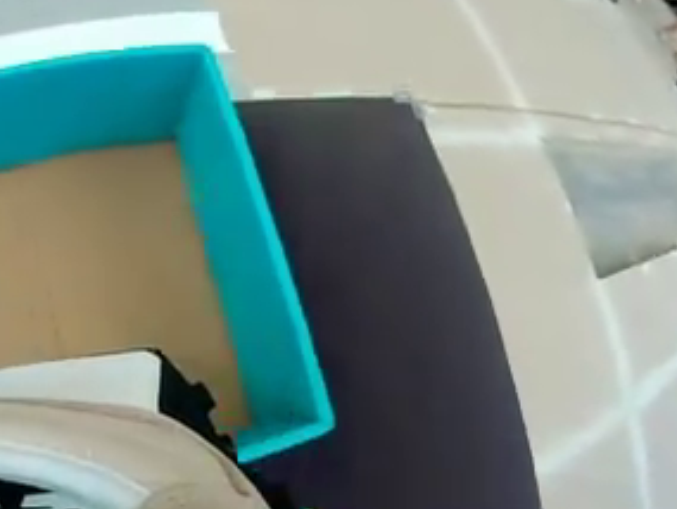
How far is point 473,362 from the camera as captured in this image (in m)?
0.543

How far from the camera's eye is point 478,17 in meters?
2.289

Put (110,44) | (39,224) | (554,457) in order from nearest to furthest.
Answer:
(39,224) → (110,44) → (554,457)

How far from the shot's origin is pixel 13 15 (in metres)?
1.214

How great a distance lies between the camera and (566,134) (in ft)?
7.473

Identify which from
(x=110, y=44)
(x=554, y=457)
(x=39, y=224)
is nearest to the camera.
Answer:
(x=39, y=224)

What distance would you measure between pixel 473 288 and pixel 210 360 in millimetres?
322

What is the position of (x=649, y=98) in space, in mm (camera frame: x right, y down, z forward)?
(2382, -1258, 3160)

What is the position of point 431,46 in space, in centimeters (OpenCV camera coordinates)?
(41.0, -89.1, 199.1)

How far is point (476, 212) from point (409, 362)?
4.378 feet

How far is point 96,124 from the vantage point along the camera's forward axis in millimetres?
386

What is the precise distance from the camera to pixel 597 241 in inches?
83.46

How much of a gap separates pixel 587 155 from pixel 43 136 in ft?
8.263

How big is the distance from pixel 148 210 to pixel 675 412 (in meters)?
2.670

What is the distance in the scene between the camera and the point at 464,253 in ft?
1.932

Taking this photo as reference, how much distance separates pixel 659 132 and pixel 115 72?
376.8 centimetres

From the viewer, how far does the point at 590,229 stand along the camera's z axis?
2.117 metres

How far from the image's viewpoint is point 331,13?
1796mm

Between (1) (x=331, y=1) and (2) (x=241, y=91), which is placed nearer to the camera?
(2) (x=241, y=91)

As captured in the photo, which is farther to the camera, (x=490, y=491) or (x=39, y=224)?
(x=490, y=491)

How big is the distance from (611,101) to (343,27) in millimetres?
1937

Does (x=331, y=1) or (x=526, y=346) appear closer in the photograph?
(x=526, y=346)

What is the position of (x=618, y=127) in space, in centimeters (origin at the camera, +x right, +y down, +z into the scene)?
(171.5, -82.2, 265.3)
